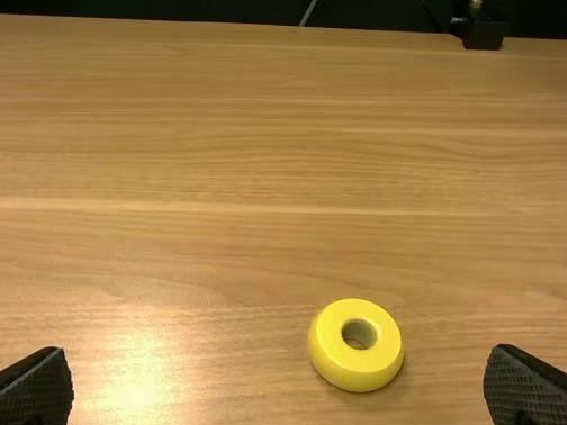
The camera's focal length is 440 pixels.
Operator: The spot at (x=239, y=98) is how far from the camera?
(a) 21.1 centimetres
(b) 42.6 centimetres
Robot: (b)
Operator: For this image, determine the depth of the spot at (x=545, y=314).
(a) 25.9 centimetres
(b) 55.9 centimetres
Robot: (a)
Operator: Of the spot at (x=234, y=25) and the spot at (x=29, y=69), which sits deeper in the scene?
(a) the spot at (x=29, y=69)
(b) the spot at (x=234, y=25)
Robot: (b)
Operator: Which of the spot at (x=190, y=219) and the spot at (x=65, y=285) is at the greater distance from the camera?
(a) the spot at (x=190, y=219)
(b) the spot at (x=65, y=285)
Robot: (a)
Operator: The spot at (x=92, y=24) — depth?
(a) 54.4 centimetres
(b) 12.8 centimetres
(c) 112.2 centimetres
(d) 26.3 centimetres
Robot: (a)
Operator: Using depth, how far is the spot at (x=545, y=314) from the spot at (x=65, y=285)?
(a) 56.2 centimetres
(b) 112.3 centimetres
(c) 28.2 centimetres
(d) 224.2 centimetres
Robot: (c)
